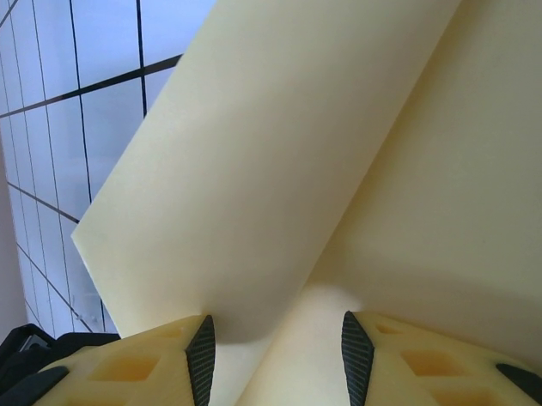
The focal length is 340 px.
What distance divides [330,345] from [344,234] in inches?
1.41

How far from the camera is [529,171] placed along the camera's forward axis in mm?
63

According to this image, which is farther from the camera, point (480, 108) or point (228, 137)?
point (228, 137)

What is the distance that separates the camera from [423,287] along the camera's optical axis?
3.14 inches

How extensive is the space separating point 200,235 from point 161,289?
0.027 m

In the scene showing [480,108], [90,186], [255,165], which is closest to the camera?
[480,108]

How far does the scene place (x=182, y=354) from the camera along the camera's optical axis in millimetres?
69

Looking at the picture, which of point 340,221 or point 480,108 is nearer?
point 480,108

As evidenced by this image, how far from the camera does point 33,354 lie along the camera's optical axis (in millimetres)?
150

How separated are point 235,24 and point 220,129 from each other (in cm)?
2.9

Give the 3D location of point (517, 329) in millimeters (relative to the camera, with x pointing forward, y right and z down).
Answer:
(67, 50, 25)

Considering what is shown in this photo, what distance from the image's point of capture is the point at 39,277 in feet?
1.470

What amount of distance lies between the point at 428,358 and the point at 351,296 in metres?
0.028

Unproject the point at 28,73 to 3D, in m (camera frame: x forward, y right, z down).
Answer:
(0.336, -0.241, -0.129)

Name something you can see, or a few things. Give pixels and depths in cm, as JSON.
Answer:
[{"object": "sheet", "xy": [281, 168], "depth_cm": 9.1}]

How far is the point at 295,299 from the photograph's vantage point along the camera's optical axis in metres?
0.109

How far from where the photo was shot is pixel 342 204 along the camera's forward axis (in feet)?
0.299

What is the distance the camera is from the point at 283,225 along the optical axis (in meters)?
0.096
